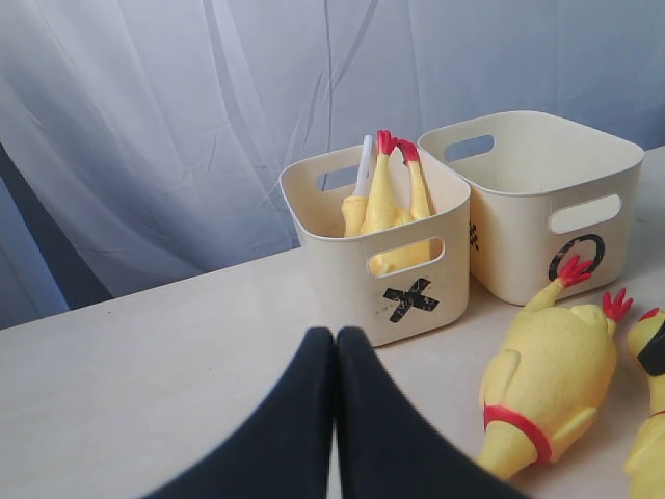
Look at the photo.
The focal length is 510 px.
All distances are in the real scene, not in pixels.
The direct distance between the spot at pixel 266,455 and the spot at pixel 234,116 works out to 79.0 cm.
The spot at pixel 163,69 sits 76.9 cm from the camera.
The camera's distance to the spot at pixel 48,382 comes out to 59.3 cm.
The nearer to the camera, of the spot at pixel 266,455 and the spot at pixel 390,180, is the spot at pixel 266,455.
The spot at pixel 646,176 has a depth from the camera of 79.0 cm.
The distance from the camera to the spot at pixel 234,116 is 81.7 cm.
